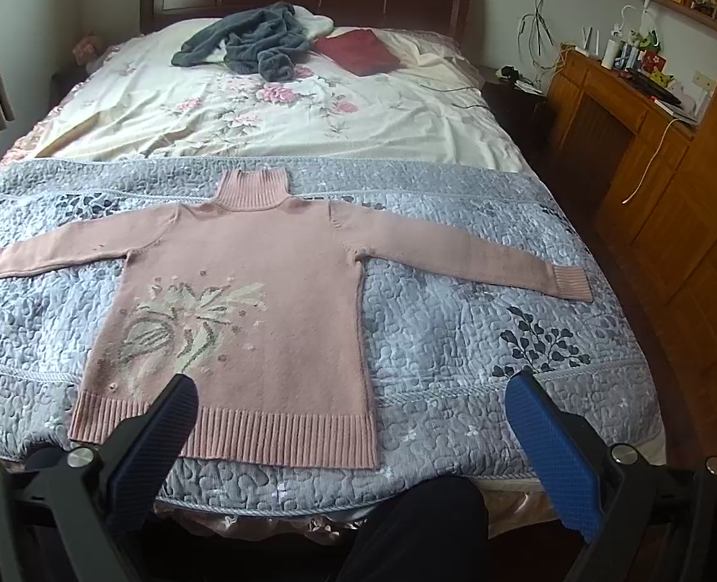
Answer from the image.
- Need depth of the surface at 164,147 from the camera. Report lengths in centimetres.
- 90.7 cm.
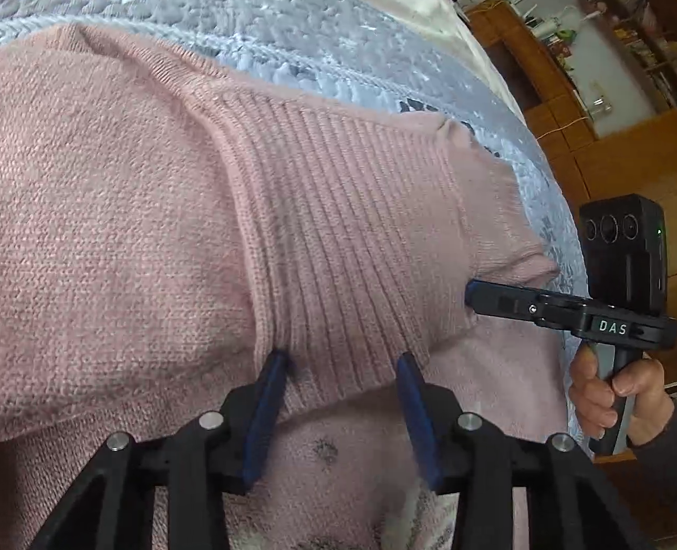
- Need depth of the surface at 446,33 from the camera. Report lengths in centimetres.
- 44.6 cm.
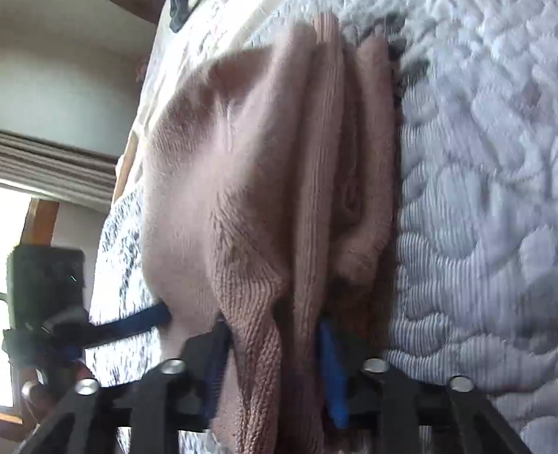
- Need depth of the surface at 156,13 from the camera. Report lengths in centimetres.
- 135.3 cm.
